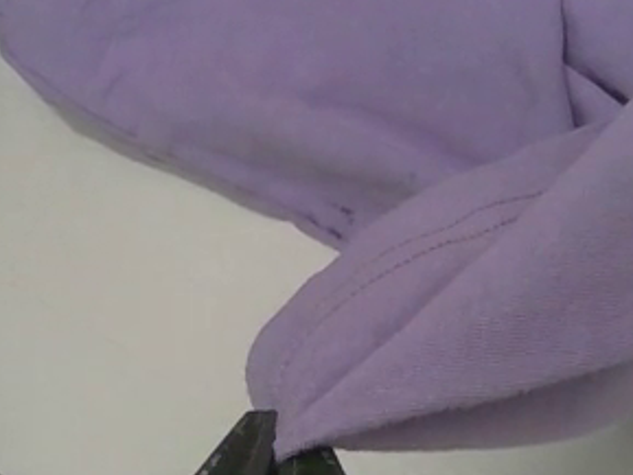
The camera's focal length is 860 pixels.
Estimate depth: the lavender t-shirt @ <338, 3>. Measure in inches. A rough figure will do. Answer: 15in
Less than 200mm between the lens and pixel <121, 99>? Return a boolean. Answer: False
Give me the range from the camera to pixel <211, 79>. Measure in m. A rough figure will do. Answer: 0.39m
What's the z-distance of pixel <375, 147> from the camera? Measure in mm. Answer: 338mm
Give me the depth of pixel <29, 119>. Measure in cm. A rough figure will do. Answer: 46cm
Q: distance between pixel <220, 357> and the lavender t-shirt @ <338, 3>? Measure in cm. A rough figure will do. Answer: 16cm
